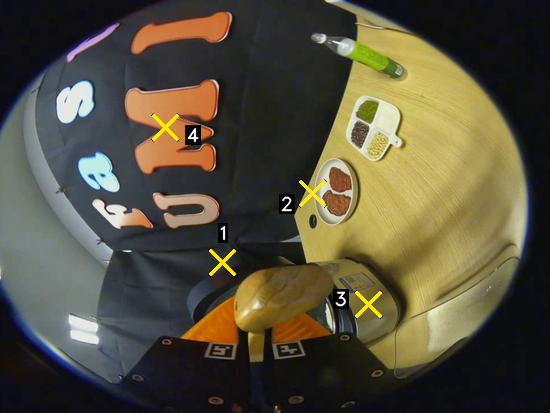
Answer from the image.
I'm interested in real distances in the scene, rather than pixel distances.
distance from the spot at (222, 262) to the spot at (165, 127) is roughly 90.4 cm
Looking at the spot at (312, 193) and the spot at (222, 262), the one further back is the spot at (222, 262).
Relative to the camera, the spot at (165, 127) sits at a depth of 46.9 cm.
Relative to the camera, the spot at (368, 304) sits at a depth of 23.3 cm.
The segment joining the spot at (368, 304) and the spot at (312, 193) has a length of 59.5 cm.
